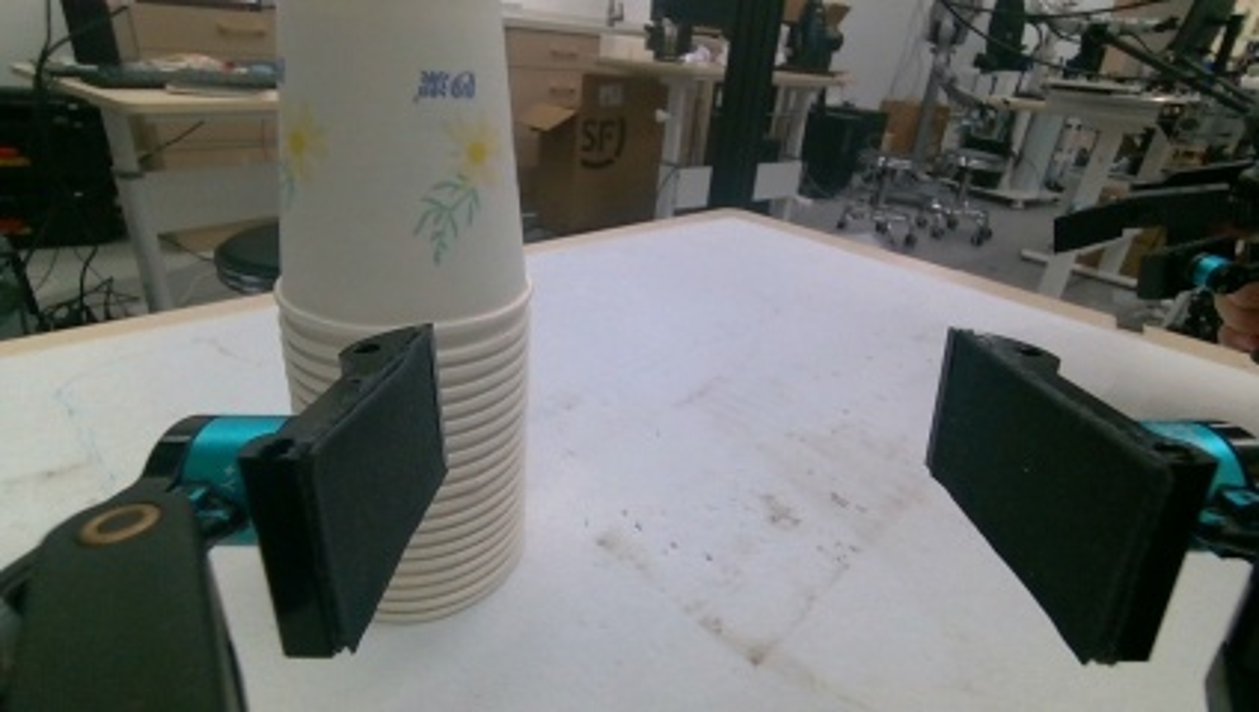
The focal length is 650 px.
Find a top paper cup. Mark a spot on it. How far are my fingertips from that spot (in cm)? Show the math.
Where the fingertips would meet: pixel (684, 398), depth ≈ 11.4 cm
Top paper cup: pixel (399, 200), depth ≈ 15.3 cm
Forward = object depth − fingertip depth = 15.3 − 11.4 = 3.9 cm
Right of the fingertips ≈ -6.4 cm
Down from the fingertips ≈ -4.4 cm
Total distance = √(forward² + right² + down²) = √(3.9² + (-6.4)² + (-4.4)²) = 8.7 cm
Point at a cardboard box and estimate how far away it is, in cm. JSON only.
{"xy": [595, 173], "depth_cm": 269.2}
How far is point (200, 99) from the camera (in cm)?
118.6
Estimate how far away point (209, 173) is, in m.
1.61
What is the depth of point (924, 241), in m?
3.27
